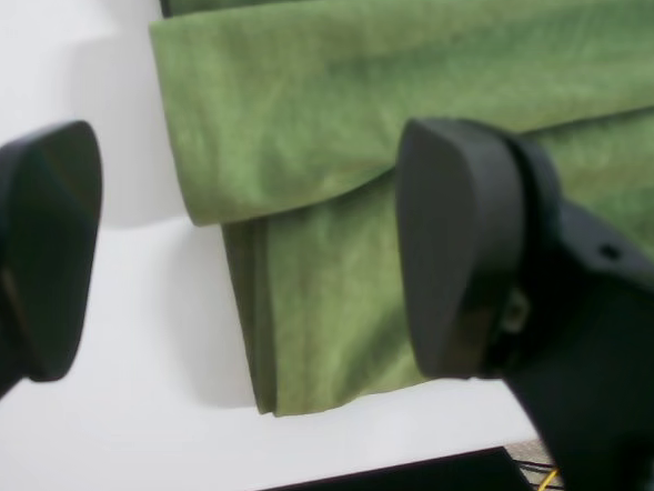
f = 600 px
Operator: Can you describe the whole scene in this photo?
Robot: A folded or bunched green cloth item lies on a plain white surface. Two dark gripper fingers reach in from the left and right sides. Along the bottom there is a black area, with a bit of yellow and dark cable near the lower right corner.
Operator: The shirt @ [541, 44] — depth, in cm? Tell me briefly.
Robot: 18.5 cm from the camera.
Operator: What depth does the camera see the spot at [589, 172] at, in cm? Tell me briefly.
Robot: Roughly 19.3 cm.
Operator: The spot at [51, 180] — depth, in cm? Tell me briefly.
Robot: I'd say 8.9 cm.
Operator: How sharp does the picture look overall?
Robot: Somewhat soft and slightly blurry
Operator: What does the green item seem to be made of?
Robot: Soft woven or knitted fabric
Operator: How far back from the lens is the spot at [563, 367], in cm? Tell me briefly.
Robot: Looks like 8.3 cm.
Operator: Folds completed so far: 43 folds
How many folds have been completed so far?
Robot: 43 folds
